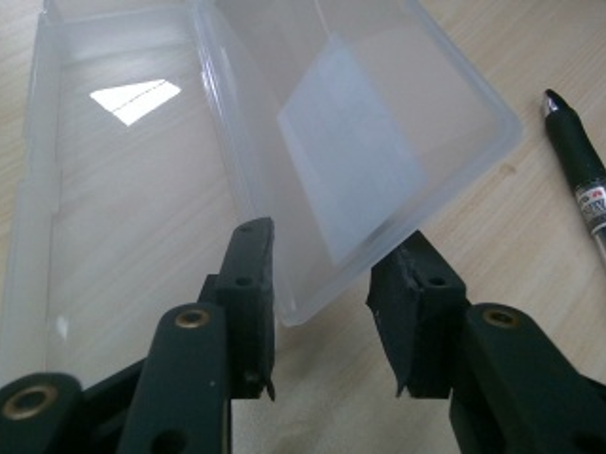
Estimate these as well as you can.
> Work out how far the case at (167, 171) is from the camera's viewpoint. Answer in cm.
16.2
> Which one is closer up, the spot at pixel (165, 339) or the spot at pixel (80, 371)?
spot at pixel (165, 339)
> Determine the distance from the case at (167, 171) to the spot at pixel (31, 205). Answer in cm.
5.2
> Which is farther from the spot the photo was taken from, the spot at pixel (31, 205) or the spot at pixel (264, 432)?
spot at pixel (31, 205)
